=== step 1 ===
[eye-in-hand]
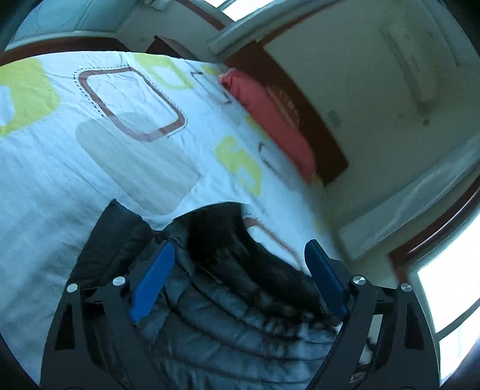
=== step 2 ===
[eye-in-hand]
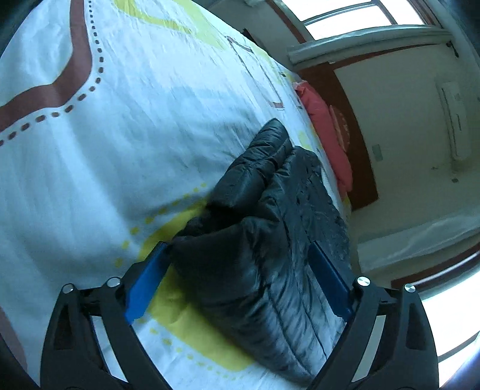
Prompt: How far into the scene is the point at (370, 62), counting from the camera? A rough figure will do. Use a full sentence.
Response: The camera's distance to the point at (370, 62) comes out to 109 cm.

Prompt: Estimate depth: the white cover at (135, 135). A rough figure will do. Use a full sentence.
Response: Along the camera's viewing axis, the white cover at (135, 135) is 10 cm out.

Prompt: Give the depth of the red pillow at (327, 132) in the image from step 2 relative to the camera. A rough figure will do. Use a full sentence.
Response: From where the picture was taken, the red pillow at (327, 132) in the image from step 2 is about 114 cm away.

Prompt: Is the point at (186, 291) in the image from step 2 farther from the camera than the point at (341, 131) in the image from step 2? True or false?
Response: False.

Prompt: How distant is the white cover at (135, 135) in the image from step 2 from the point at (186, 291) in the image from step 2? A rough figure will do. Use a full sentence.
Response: The distance of the point at (186, 291) in the image from step 2 from the white cover at (135, 135) in the image from step 2 is about 11 cm.

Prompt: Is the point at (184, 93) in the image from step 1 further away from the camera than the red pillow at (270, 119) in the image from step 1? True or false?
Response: False.

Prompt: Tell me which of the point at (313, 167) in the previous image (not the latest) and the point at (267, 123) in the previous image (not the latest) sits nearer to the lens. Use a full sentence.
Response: Of the two, the point at (313, 167) in the previous image (not the latest) and the point at (267, 123) in the previous image (not the latest), the one nearest the camera is the point at (267, 123) in the previous image (not the latest).

